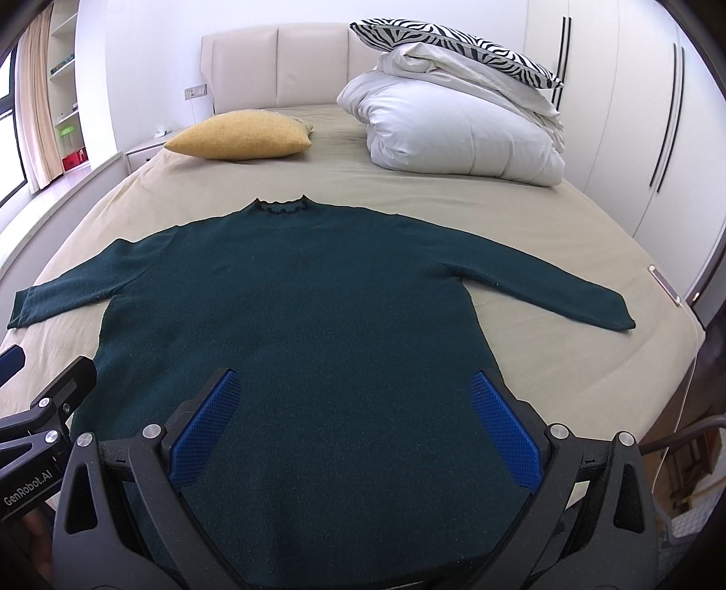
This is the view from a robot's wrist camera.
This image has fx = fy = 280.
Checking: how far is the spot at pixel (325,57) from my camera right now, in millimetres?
1343 millimetres
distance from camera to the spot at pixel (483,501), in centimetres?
17.3 centimetres
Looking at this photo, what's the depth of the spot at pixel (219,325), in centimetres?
28.8 centimetres
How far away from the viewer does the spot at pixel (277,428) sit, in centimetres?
21.9 centimetres
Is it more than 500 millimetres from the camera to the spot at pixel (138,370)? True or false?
false
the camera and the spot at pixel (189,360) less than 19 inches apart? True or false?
true
